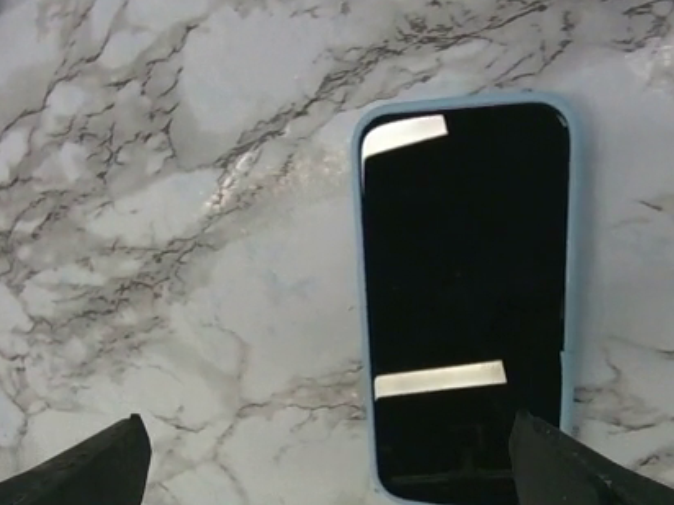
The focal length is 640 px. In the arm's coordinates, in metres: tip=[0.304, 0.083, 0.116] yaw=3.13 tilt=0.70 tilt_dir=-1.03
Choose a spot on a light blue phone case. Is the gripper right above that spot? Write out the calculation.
Light blue phone case: at (483, 100)
Spot straight below the gripper: (440, 335)
Offset right in the image ≈ 0.013 m
Offset up in the image ≈ 0.078 m
Image right, in the arm's axes = (cos(yaw), sin(yaw)) = (cos(3.13), sin(3.13)) = (-1.000, 0.012)
Image up, in the arm's axes = (-sin(yaw), cos(yaw)) = (-0.012, -1.000)
Move = offset right * image right + offset up * image up = 0.013 * (-1.000, 0.012) + 0.078 * (-0.012, -1.000) = (-0.014, -0.078) m
Goal = tip + move = (0.304, 0.083) + (-0.014, -0.078) = (0.290, 0.005) m
Distance to move = sqrt((-0.014)^2 + (-0.078)^2) = 0.079 m
Lined up (within 0.02 m)? 0.079 >= 0.02, so no
